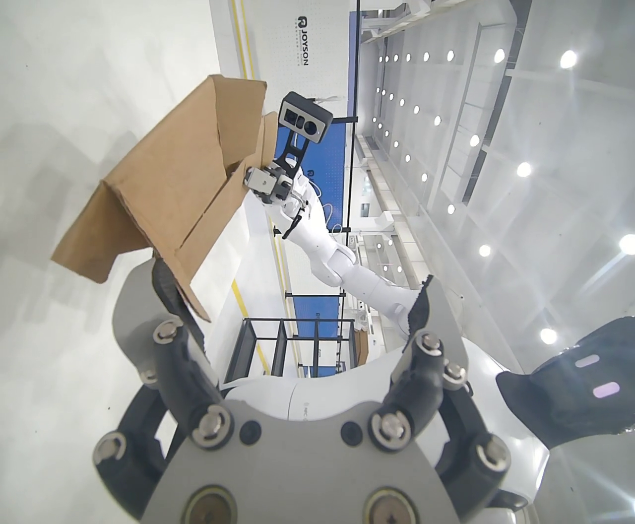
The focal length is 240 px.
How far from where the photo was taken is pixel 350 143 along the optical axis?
2786mm

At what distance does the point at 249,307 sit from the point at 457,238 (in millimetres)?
4321

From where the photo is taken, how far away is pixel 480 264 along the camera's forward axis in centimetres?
410.2

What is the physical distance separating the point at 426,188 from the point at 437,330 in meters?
6.20

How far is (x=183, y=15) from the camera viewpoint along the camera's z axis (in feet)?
1.16

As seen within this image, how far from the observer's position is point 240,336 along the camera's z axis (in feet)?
7.33

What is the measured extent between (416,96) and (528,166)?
3356 mm

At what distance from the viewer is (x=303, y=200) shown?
0.41 meters

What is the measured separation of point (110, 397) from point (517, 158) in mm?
4981

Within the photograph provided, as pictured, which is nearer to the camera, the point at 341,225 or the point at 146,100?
the point at 146,100

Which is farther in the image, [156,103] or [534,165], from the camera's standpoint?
[534,165]

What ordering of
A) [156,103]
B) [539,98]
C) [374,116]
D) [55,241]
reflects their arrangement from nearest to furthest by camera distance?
[55,241] < [156,103] < [539,98] < [374,116]

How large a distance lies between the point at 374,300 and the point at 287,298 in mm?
3504

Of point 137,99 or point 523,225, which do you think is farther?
point 523,225

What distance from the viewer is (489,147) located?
12.516 ft

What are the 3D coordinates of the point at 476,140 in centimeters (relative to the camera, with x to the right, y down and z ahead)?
(303.6, -219.2, 397.6)

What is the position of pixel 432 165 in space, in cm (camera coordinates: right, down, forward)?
(281.2, -218.2, 507.4)

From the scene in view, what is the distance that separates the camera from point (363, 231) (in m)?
6.27

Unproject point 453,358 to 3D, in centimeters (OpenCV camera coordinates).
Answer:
(5.3, 3.3, 8.2)

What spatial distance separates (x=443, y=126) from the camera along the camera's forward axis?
4.65m

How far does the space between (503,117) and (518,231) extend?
1.84 metres

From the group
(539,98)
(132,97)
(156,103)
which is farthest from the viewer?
(539,98)

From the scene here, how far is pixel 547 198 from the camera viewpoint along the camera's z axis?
297.1 cm
